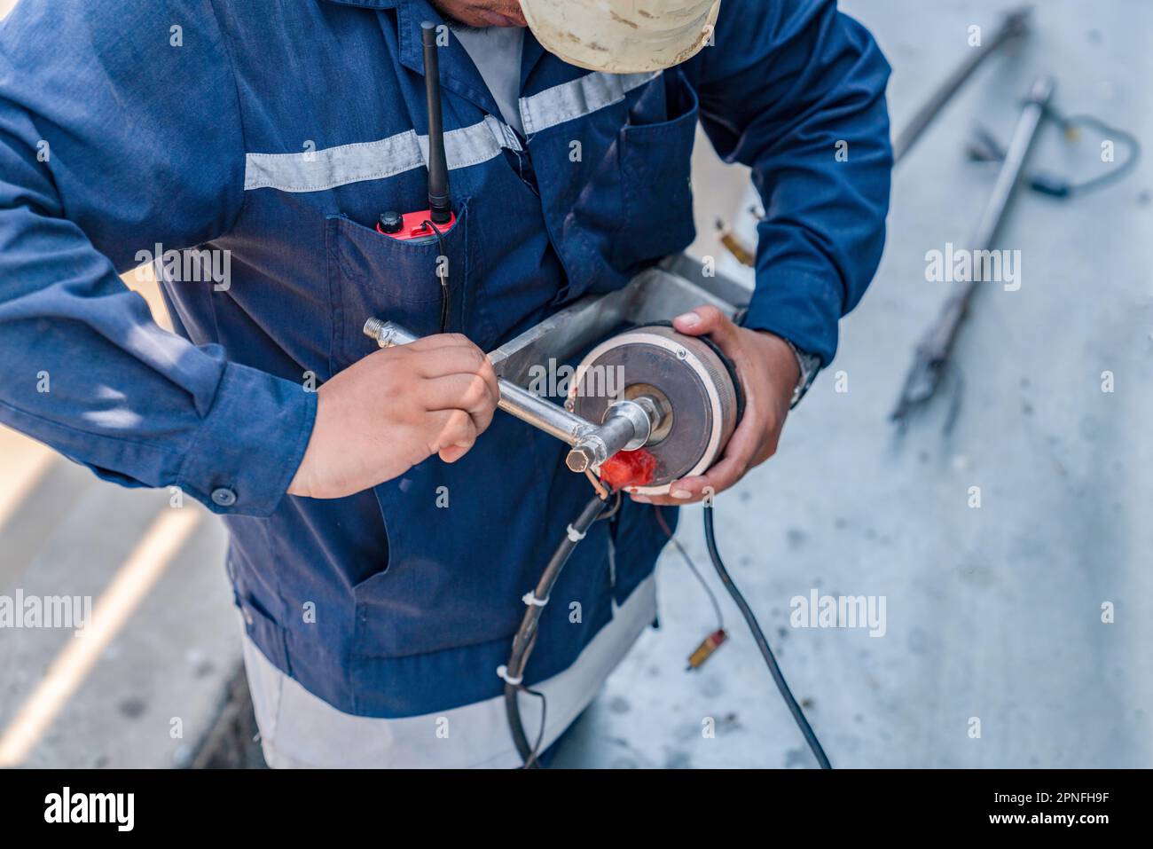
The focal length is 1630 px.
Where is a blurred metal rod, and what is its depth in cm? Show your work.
Location: (980, 242)
Edges: (904, 419), (1049, 80)
Apparent size = √((1049 − 904)² + (419 − 80)²) = 369 px
Real size ≈ 40.2 cm
Depth = focal length × real size ÷ apparent size = 1630 × 40.2 ÷ 369 = 177.6 cm
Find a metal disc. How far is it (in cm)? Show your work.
Location: (673, 391)
Edges: (600, 345), (723, 445)
Apparent size = √((723 − 600)² + (445 − 345)²) = 159 px
Real size ≈ 10.4 cm
Depth = focal length × real size ÷ apparent size = 1630 × 10.4 ÷ 159 = 106.6 cm
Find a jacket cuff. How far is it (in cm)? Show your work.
Location: (249, 443)
Edges: (214, 512), (281, 379)
Apparent size = √((281 − 214)² + (512 − 379)²) = 149 px
Real size ≈ 8.6 cm
Depth = focal length × real size ÷ apparent size = 1630 × 8.6 ÷ 149 = 94.1 cm
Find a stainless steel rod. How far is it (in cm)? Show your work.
Location: (540, 411)
Edges: (364, 323), (618, 450)
Apparent size = √((618 − 364)² + (450 − 323)²) = 284 px
Real size ≈ 17.2 cm
Depth = focal length × real size ÷ apparent size = 1630 × 17.2 ÷ 284 = 98.7 cm
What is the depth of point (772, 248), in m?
1.218
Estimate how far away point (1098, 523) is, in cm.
159.3
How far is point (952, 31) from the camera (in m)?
2.186
